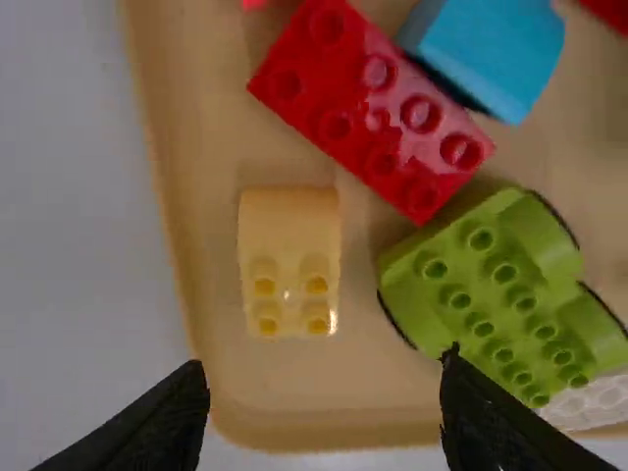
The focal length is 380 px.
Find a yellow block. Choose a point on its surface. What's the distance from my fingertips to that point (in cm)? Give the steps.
Where the fingertips would meet: at (324, 378), depth ≈ 9.5 cm
Yellow block: at (290, 266), depth ≈ 12.6 cm
Forward = object depth - fingertip depth = 12.6 - 9.5 = 3.1 cm
Right of the fingertips ≈ -1.1 cm
Down from the fingertips ≈ -2.6 cm
Straight-line distance = sqrt(forward^2 + right^2 + down^2) = sqrt(3.1^2 + (-1.1)^2 + (-2.6)^2) = 4.2 cm
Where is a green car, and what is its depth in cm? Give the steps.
Location: (500, 299)
Opposite edges: (426, 354), (582, 264)
Size in the image = sqrt((582 - 426)^2 + (354 - 264)^2) = 180 px
Real size ≈ 5.8 cm
Distance from the camera = focal length * real size / size in the image = 380 * 5.8 / 180 = 12.2 cm
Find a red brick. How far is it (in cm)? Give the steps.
Location: (368, 108)
Opposite edges: (282, 34), (465, 182)
Size in the image = sqrt((465 - 282)^2 + (182 - 34)^2) = 235 px
Real size ≈ 6.6 cm
Distance from the camera = focal length * real size / size in the image = 380 * 6.6 / 235 = 10.7 cm
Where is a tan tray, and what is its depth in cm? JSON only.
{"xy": [335, 432], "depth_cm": 18.5}
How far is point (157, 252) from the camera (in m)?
0.146
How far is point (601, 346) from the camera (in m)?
0.136
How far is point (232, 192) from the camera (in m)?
0.133
